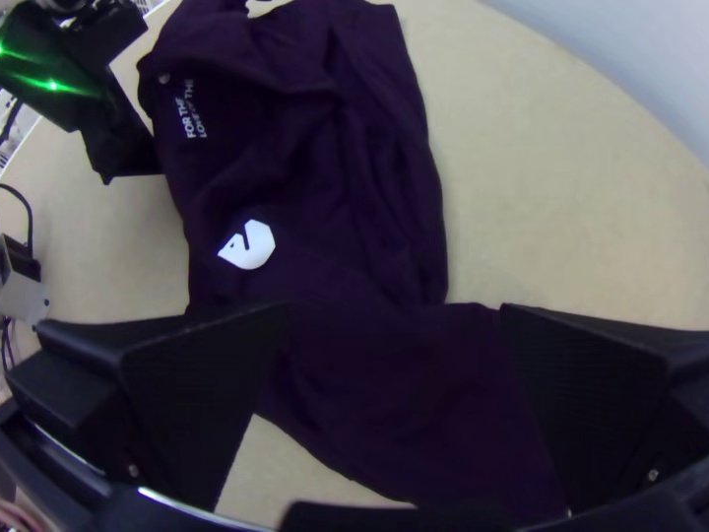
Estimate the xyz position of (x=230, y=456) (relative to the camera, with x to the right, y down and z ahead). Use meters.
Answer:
(-0.034, 0.051, 0.076)

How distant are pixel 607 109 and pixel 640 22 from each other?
0.16 m

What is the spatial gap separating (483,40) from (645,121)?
25.7cm

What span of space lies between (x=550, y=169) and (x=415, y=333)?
20.9 centimetres

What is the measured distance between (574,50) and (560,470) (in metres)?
0.54

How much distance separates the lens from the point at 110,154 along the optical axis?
7.32 inches

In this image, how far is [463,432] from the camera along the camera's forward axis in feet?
0.67

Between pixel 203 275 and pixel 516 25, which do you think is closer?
pixel 203 275

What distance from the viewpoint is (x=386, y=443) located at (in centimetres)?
20.2

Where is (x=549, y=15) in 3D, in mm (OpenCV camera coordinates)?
(273, -356, 324)

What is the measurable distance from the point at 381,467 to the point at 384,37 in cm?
39.9

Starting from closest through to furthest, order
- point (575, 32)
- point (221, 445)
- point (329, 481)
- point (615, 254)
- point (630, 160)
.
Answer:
point (221, 445), point (329, 481), point (615, 254), point (630, 160), point (575, 32)

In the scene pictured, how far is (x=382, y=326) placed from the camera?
0.22 m

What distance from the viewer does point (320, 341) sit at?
220mm

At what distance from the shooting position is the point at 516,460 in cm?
18.9

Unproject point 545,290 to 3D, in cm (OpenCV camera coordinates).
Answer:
(15.5, 2.4, 24.7)

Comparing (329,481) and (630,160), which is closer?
(329,481)

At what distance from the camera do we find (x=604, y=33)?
0.954ft

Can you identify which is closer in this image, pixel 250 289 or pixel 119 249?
pixel 250 289

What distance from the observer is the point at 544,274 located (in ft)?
0.82

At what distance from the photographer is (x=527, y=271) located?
0.25 m

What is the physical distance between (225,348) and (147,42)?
0.52 m

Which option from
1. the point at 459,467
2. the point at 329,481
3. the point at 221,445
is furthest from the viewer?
the point at 329,481
